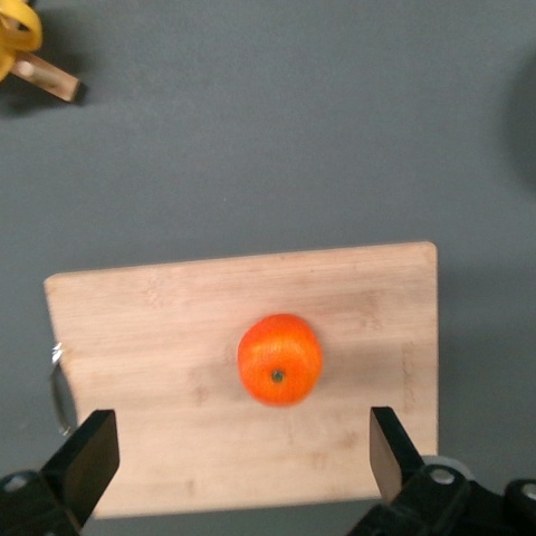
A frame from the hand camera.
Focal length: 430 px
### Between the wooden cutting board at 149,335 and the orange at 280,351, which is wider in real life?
the wooden cutting board

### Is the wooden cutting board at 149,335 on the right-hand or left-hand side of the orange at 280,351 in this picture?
left

